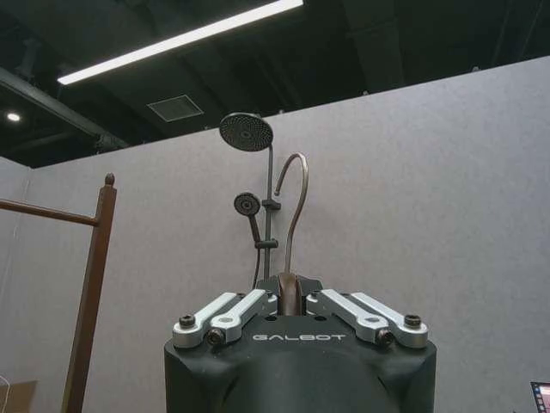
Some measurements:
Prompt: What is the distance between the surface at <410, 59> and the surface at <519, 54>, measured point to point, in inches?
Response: 41.8 in

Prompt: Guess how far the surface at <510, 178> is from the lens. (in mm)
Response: 1242 mm

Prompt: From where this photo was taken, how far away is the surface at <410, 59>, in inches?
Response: 137.6 in

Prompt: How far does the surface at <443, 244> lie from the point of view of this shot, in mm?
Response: 1269 mm

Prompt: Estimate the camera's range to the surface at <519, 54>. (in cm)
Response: 337.3 cm

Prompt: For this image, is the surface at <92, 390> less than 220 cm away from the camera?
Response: yes

